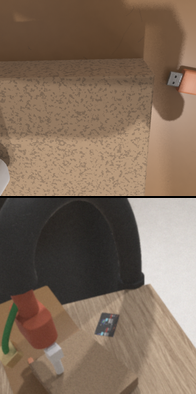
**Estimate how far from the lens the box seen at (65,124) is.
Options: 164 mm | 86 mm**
86 mm

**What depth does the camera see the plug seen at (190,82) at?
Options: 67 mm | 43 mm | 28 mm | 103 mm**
103 mm

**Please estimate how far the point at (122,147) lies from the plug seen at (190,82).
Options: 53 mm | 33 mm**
53 mm

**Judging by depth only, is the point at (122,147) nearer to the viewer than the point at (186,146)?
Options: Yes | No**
Yes

